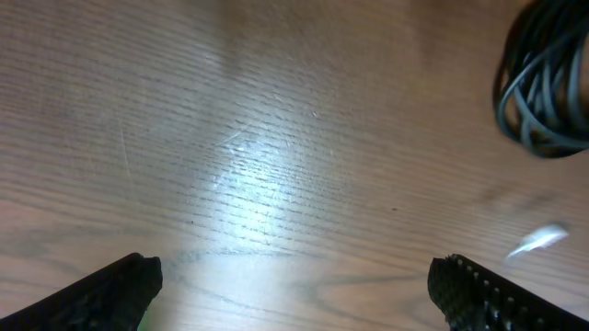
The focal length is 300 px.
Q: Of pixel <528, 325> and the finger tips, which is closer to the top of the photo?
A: The finger tips are closer to the top edge than pixel <528, 325>.
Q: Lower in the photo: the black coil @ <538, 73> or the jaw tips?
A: The jaw tips are lower in the photo.
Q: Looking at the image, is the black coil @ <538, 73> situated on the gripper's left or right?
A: Right, judging by the image.
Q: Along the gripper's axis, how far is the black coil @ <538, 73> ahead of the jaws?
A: That'd be 7.4 cm.
